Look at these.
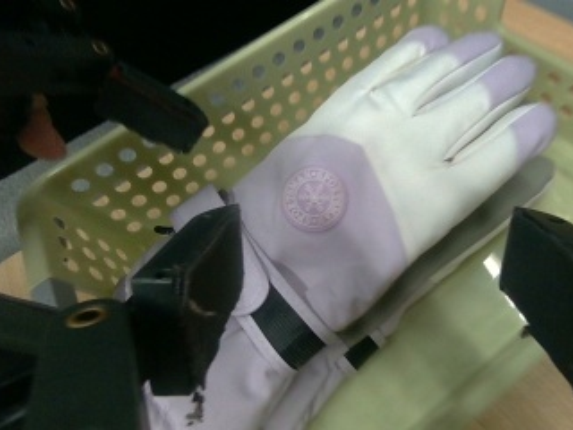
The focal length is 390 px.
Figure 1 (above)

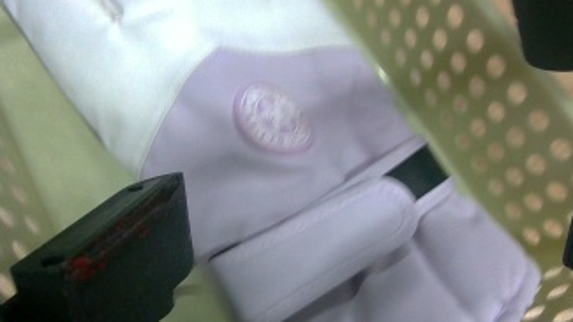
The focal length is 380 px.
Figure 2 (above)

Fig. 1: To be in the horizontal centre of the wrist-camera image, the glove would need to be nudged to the left.
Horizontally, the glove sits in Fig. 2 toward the right.
